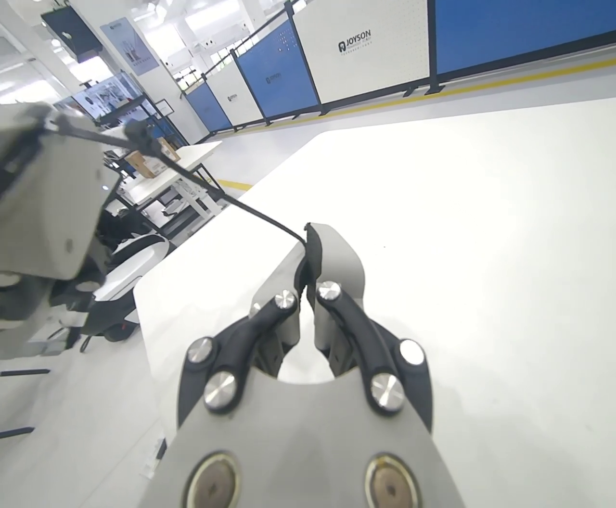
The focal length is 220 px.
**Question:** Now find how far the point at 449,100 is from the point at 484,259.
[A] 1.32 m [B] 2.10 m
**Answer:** B

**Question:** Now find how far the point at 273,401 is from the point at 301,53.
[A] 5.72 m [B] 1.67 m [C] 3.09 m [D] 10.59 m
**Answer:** C

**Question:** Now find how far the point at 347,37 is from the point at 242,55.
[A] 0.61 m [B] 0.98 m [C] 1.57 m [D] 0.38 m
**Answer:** C

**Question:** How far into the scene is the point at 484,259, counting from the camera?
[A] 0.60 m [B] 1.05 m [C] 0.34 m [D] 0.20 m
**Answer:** D

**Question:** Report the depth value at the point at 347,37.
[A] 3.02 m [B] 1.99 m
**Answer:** B

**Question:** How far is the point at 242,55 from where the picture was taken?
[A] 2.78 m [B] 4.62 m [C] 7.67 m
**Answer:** A

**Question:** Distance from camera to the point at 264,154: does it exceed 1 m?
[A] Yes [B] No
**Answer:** A

